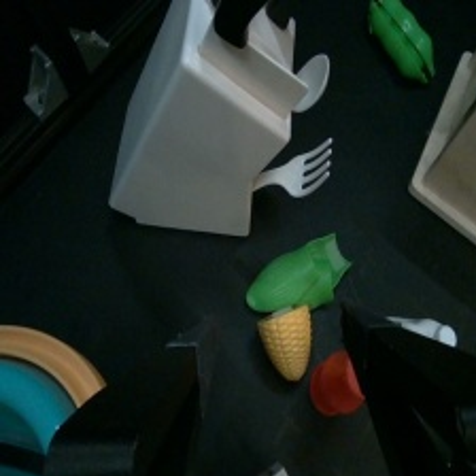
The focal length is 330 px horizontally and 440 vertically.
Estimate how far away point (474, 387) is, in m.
0.08
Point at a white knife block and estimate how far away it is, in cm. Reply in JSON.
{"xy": [213, 107], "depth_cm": 16.5}
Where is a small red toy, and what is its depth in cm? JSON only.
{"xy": [334, 383], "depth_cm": 19.6}
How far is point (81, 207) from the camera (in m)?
0.27
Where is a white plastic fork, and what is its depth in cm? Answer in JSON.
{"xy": [296, 166], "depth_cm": 21.0}
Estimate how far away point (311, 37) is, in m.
0.34
